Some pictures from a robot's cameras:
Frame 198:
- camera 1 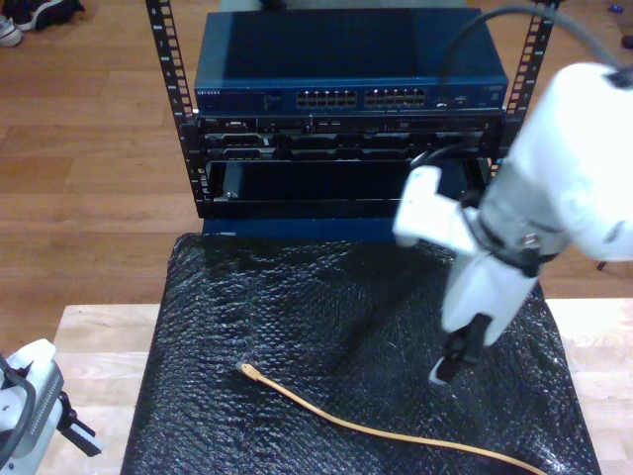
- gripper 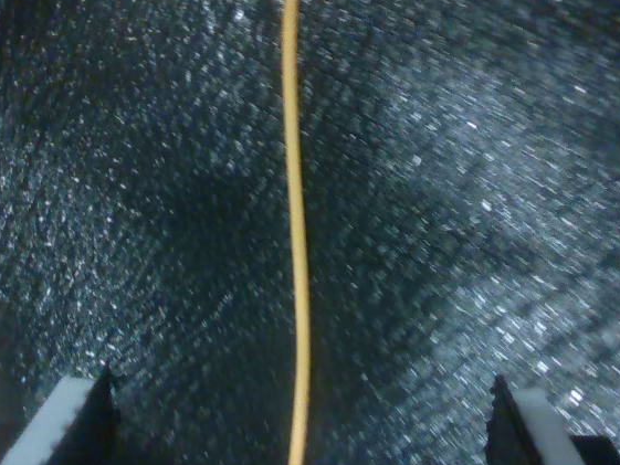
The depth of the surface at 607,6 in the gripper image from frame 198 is 27.3 cm.
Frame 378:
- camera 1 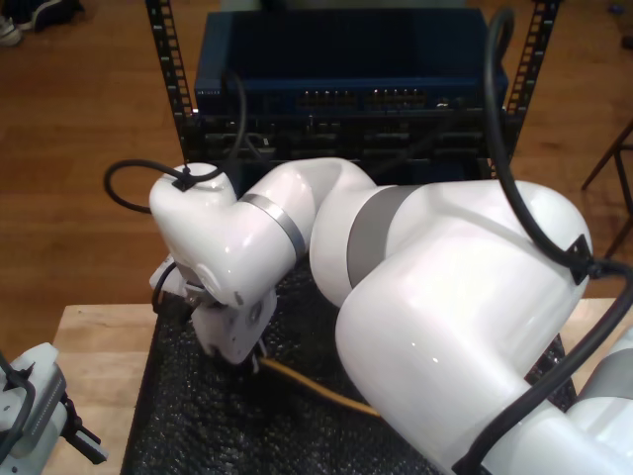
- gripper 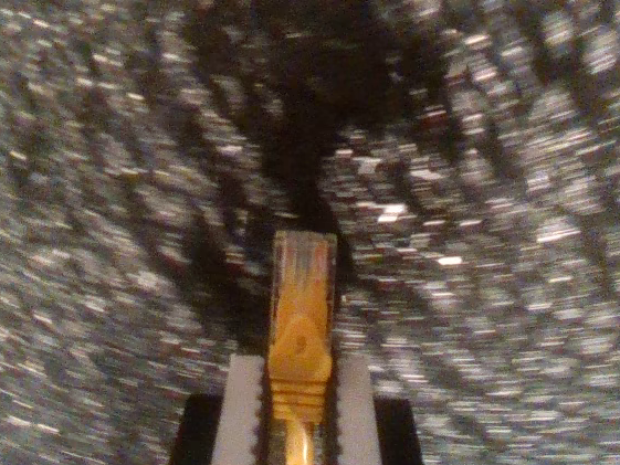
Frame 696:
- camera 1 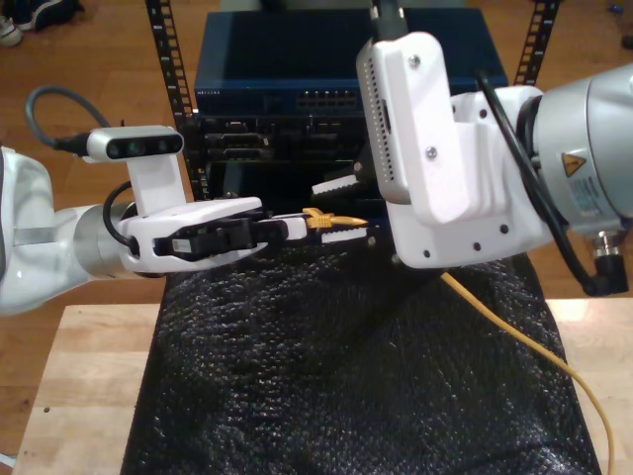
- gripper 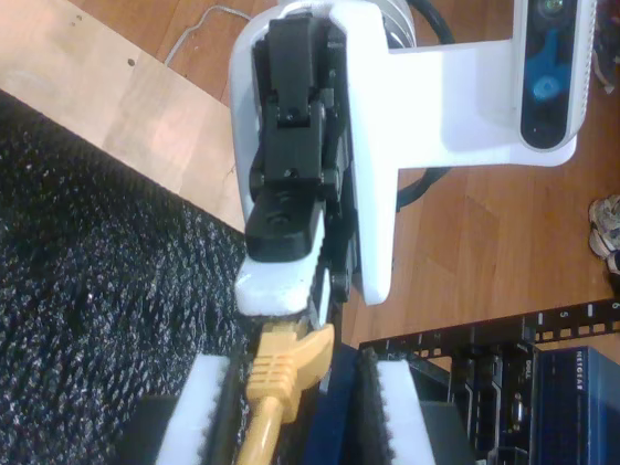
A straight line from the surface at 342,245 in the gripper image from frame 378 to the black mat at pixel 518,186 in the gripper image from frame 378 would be 3.9 cm long.
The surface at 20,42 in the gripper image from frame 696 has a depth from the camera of 62.1 cm.
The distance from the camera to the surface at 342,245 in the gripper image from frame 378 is 14.4 cm.
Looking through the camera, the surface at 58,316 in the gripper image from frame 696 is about 48.3 cm away.
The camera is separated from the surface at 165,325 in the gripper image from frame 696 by 53.5 cm.
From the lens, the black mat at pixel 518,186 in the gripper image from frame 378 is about 14.0 cm away.
